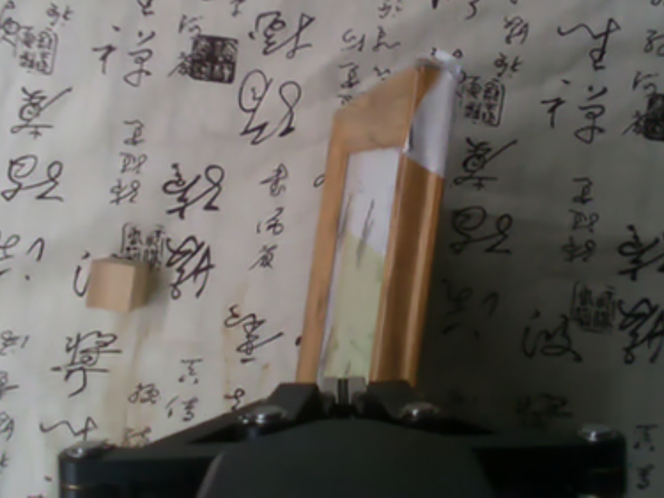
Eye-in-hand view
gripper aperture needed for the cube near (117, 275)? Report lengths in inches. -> 1.4
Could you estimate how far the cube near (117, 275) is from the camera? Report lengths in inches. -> 20.2
